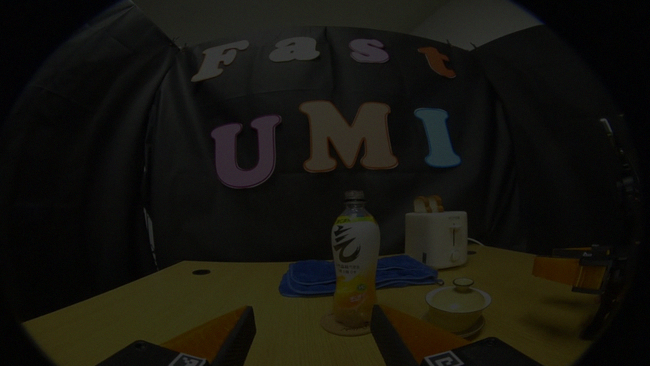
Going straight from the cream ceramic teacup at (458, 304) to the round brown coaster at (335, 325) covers 16.5 cm.
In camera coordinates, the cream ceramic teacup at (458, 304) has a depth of 19.5 cm.
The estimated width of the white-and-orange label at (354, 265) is 4.9 cm.
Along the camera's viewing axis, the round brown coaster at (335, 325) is 26.7 cm out.
